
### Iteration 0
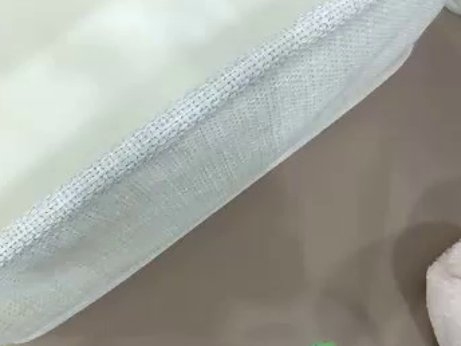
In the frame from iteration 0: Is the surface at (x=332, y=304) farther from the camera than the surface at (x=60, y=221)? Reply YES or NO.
YES.

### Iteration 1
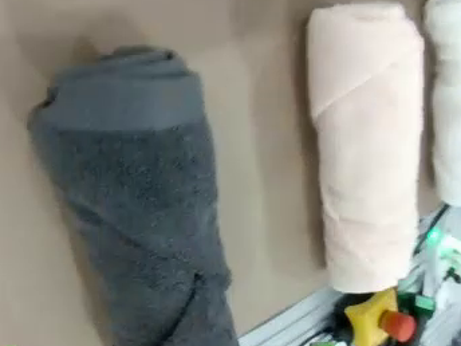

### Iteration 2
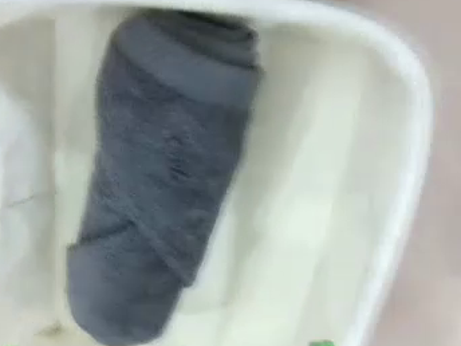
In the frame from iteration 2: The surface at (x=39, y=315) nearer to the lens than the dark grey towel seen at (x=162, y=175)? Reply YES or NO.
NO.

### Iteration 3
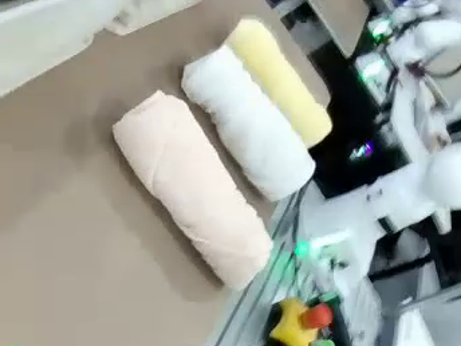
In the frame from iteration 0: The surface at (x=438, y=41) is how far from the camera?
Approximately 10.4 inches.
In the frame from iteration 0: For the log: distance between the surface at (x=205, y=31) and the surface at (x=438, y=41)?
Roughly 5.4 inches.

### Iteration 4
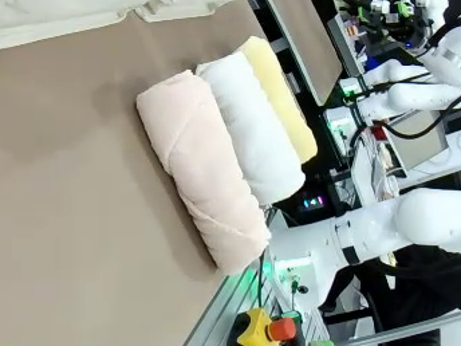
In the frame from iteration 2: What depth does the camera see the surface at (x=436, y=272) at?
The depth is 12.0 inches.
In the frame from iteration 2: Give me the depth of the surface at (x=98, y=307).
Approximately 10.8 inches.
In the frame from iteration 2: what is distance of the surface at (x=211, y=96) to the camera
The depth is 9.1 inches.
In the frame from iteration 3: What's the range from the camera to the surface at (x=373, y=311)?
That's 45.7 inches.
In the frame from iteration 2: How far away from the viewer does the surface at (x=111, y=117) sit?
The depth is 9.4 inches.
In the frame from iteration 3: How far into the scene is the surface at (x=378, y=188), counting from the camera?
I'd estimate 37.0 inches.
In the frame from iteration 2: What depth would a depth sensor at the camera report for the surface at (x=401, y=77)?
Approximately 5.8 inches.
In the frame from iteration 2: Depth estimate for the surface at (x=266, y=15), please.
5.8 inches.
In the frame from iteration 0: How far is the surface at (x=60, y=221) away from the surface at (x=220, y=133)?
Straight line: 1.9 inches.
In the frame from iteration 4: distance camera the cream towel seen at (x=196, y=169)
Looks like 19.1 inches.
